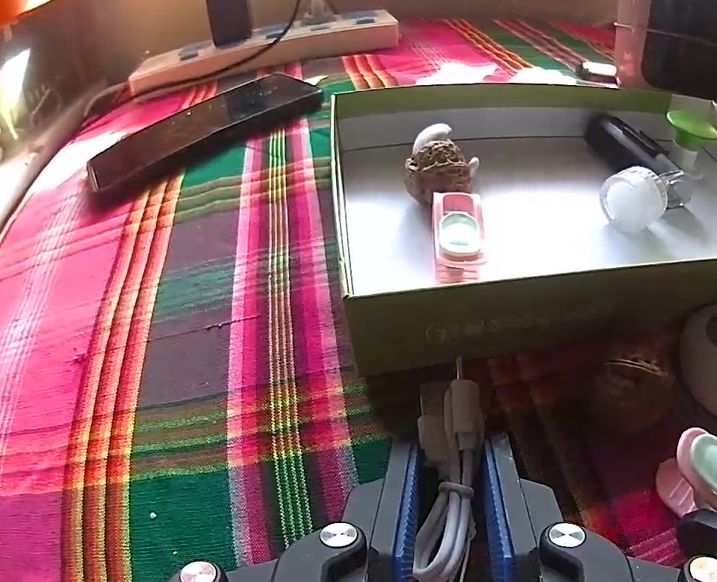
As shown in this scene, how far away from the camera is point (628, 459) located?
0.371 feet

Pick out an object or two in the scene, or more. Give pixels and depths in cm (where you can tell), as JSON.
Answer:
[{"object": "black phone", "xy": [203, 129], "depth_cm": 26.9}, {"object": "clear round cap", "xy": [632, 196]}, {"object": "black charger", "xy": [270, 47], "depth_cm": 36.6}, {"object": "coiled white USB cable", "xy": [449, 517]}, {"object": "green box", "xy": [524, 323], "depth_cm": 12.9}, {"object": "green-topped white peg", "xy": [692, 133], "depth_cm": 19.0}]

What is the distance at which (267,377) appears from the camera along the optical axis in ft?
0.49

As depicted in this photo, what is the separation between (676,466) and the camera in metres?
0.10

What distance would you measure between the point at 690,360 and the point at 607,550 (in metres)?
0.09

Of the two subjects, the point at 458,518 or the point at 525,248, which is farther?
the point at 525,248

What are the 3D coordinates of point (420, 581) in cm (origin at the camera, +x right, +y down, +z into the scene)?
(1.3, 7.1, 9.6)

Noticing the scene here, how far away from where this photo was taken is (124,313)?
0.18 m

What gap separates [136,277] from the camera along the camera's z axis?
0.643ft

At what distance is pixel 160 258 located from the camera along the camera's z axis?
0.663 ft

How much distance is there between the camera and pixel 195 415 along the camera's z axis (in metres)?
0.14

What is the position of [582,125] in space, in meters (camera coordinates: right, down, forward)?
(0.125, -0.099, 0.232)

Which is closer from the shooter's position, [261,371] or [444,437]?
[444,437]

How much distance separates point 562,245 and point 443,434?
0.335 feet

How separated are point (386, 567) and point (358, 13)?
477mm

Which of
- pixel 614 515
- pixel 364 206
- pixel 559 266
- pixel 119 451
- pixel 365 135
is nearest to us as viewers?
pixel 614 515

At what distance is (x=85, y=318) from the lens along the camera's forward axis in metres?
0.18

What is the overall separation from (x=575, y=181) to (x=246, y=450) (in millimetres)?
191
